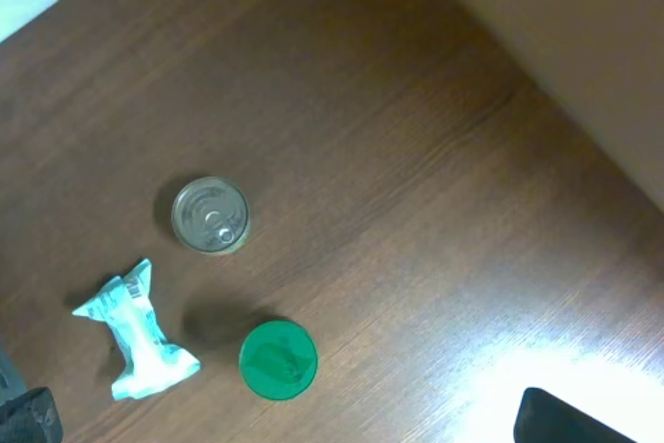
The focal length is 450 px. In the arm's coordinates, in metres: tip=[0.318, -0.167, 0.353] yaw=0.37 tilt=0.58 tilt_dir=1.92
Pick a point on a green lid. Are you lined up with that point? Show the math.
Green lid: at (280, 356)
Where the gripper would land: (286, 341)
Error right in the picture ≈ -0.004 m
Error up in the picture ≈ -0.012 m
Picture right, in the arm's axes = (cos(yaw), sin(yaw)) = (cos(0.37), sin(0.37)) = (0.932, 0.362)
Picture up, in the arm's axes = (-sin(yaw), cos(yaw)) = (-0.362, 0.932)
Move = error right * picture right + error up * picture up = -0.004 * (0.932, 0.362) + (-0.012) * (-0.362, 0.932) = (0.001, -0.013) m
Target = tip + move = (0.318, -0.167) + (0.001, -0.013) = (0.319, -0.180) m
Distance to move = sqrt(0.001^2 + (-0.013)^2) = 0.013 m
Lined up (within 0.02 m)? 0.013 < 0.02, so yes
